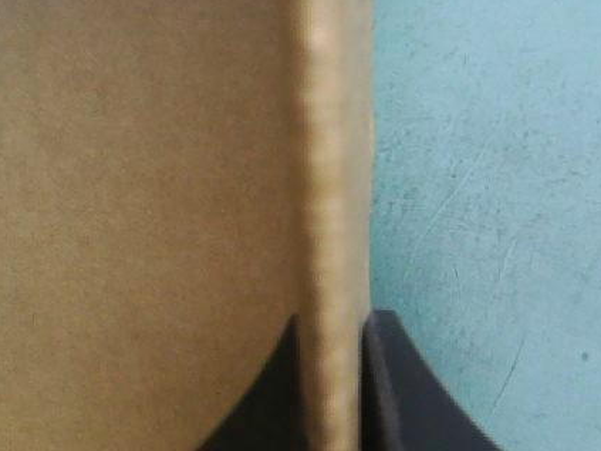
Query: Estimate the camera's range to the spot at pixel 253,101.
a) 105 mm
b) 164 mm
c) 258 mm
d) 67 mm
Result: b) 164 mm
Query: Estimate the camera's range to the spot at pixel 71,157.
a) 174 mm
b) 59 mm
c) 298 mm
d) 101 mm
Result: a) 174 mm
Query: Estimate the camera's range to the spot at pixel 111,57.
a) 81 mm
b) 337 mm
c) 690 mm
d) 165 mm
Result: d) 165 mm
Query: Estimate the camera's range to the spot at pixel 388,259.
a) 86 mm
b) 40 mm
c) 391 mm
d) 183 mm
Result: c) 391 mm
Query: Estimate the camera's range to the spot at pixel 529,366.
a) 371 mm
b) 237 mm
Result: a) 371 mm
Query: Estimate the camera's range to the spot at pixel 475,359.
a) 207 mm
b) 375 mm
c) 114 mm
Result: b) 375 mm
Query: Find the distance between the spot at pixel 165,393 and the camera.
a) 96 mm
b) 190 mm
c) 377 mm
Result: b) 190 mm
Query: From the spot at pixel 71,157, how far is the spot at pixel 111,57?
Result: 27 mm.
